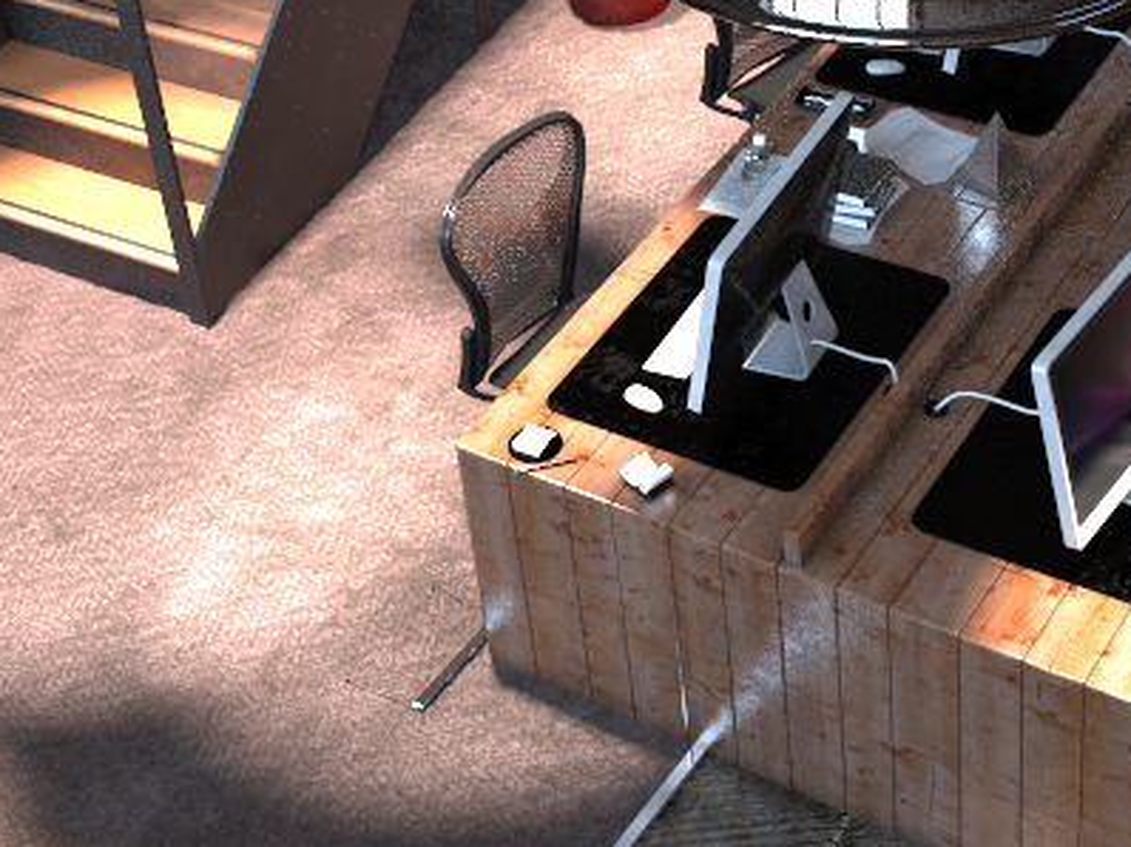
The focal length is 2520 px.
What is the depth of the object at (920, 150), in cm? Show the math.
Opposite edges: (870, 125), (961, 165)
Physical size ≈ 26.4 cm
Apparent size = √((961 − 870)² + (165 − 125)²) = 99 px
Distance from the camera = focal length × physical size ÷ apparent size = 2520 × 26.4 ÷ 99 = 672.0 cm
